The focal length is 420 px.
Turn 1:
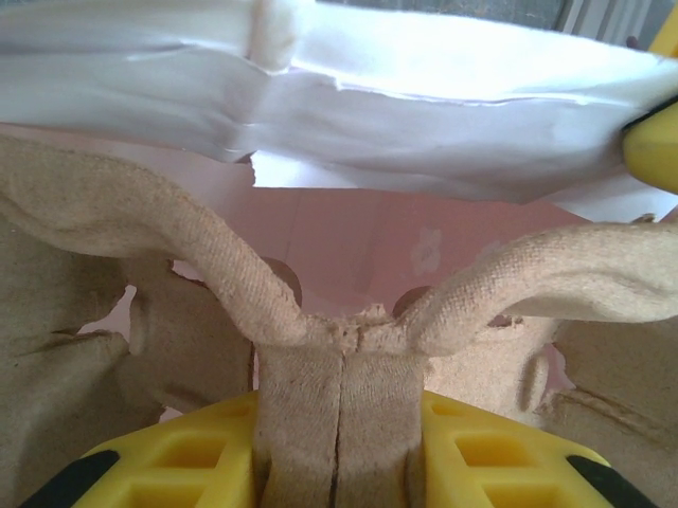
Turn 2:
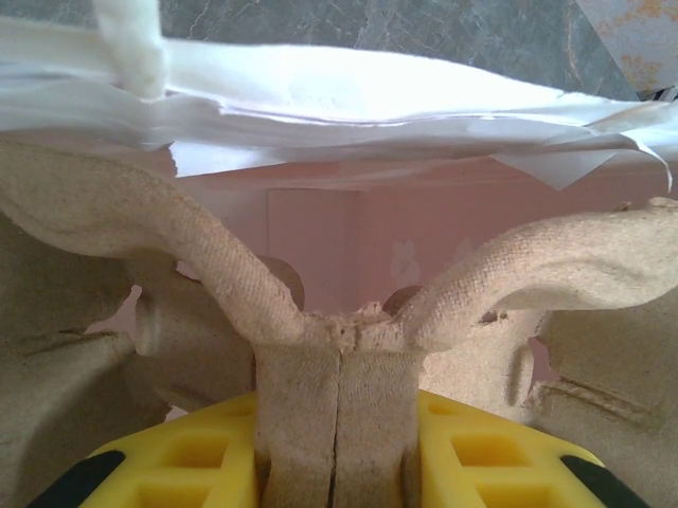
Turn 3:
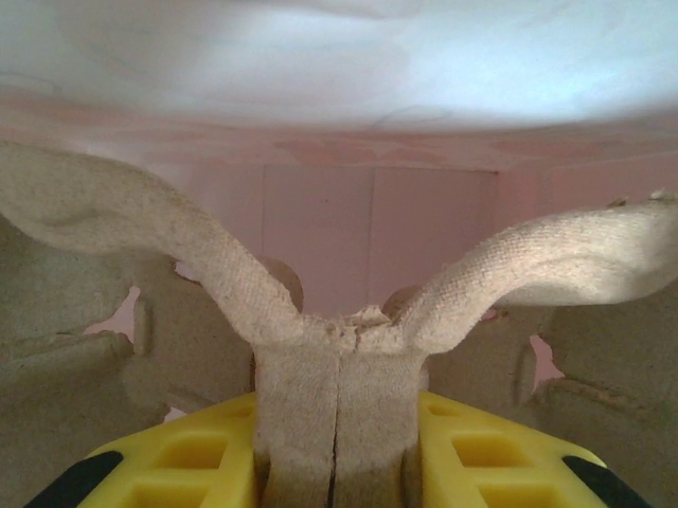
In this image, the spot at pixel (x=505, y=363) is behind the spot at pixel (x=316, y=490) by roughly 2.0 inches.
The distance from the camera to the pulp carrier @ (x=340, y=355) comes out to 2.5 inches.
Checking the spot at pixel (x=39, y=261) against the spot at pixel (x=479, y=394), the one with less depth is the spot at pixel (x=39, y=261).
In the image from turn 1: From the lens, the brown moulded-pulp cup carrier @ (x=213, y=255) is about 2.4 inches away.
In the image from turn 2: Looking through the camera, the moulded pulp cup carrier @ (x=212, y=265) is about 2.3 inches away.
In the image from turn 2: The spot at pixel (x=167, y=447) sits 2.6 inches from the camera.
